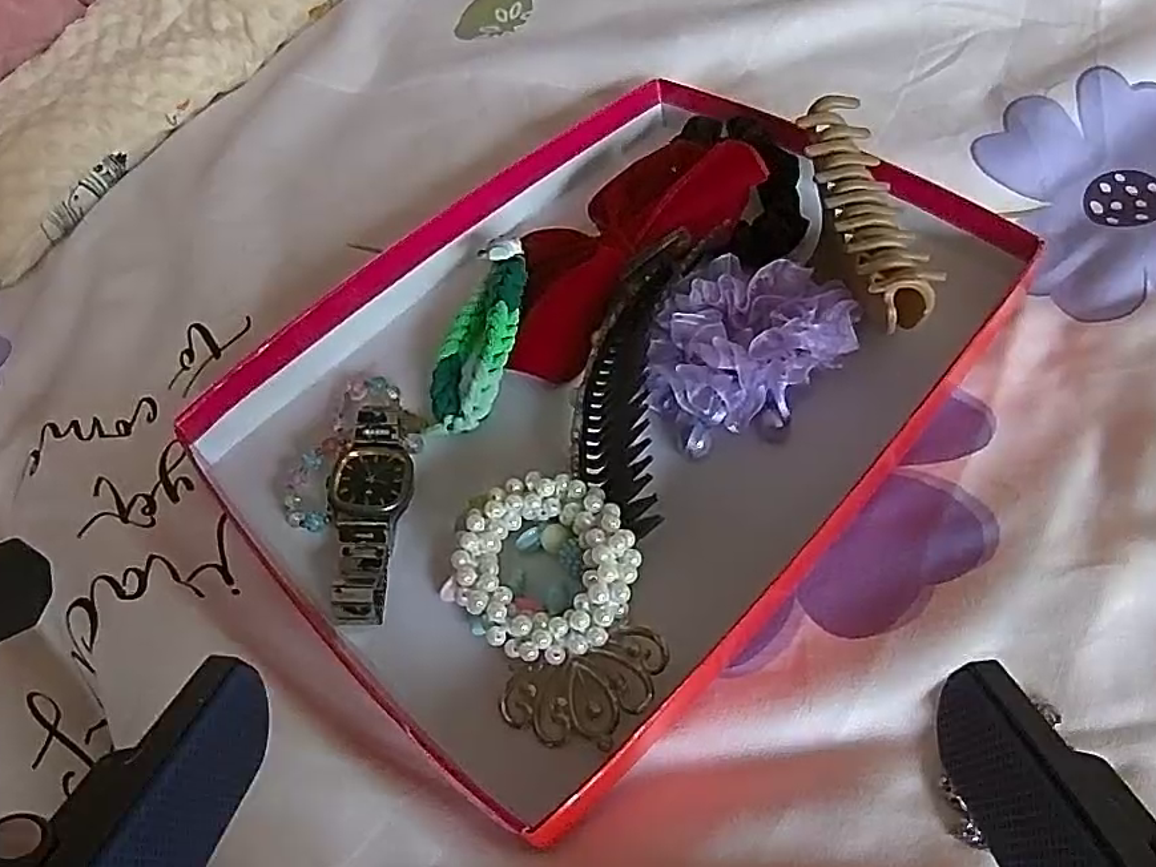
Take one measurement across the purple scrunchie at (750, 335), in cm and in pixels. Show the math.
Real span ~ 5.7 cm
Edge pixels: (676, 287), (792, 396)
Apparent span = sqrt((792 - 676)**2 + (396 - 287)**2) = 159 px
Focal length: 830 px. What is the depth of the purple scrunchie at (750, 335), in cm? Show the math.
Distance from the camera = focal length * real span / apparent span = 830 * 5.7 / 159 = 29.8 cm
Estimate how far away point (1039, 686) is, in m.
0.202
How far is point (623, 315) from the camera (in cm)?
29.8
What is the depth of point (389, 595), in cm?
26.2
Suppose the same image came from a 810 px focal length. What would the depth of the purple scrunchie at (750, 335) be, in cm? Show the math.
Distance from the camera = focal length * real span / apparent span = 810 * 5.7 / 159 = 29.0 cm
